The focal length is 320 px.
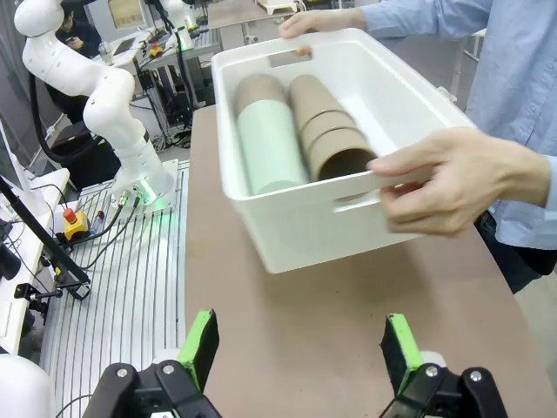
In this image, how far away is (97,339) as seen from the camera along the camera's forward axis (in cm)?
64.5

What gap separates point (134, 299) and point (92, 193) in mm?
534

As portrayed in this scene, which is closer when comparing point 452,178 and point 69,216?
point 452,178

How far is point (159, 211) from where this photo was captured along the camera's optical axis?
0.91 m

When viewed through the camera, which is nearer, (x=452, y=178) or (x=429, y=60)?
(x=452, y=178)

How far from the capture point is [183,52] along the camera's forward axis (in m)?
2.03

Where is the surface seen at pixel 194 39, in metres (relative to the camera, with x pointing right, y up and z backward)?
(-0.694, 1.536, -2.234)

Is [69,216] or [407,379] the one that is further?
[69,216]

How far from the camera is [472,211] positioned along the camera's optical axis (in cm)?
22.0

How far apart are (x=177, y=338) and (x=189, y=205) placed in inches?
12.16

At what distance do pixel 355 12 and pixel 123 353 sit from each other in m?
0.89

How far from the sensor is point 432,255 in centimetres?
54.0

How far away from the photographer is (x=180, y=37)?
2.00m

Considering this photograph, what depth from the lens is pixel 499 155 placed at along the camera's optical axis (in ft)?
0.69

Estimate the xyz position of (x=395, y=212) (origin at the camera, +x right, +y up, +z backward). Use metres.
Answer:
(0.095, 0.008, -0.239)

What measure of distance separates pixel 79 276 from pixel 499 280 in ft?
2.95

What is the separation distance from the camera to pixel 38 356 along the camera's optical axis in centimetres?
63.4
